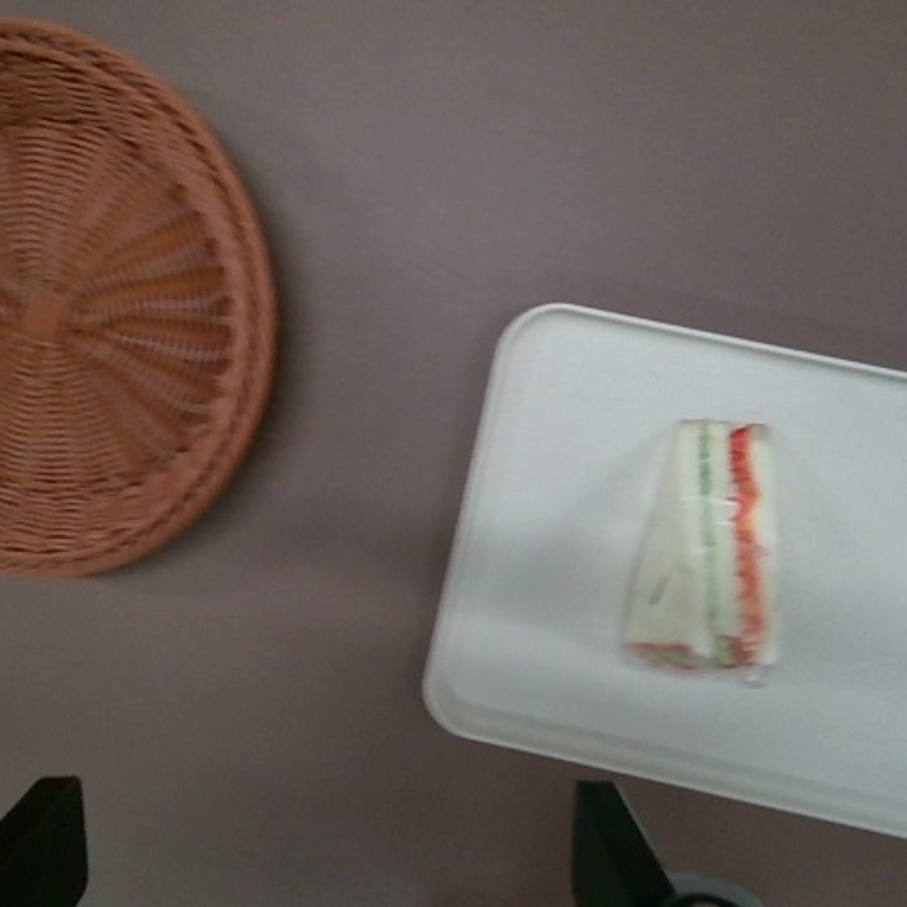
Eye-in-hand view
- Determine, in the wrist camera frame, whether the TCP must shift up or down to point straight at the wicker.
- Up.
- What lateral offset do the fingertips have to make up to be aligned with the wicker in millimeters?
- Left 209 millimetres.
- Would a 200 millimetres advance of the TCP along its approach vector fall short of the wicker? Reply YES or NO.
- YES.
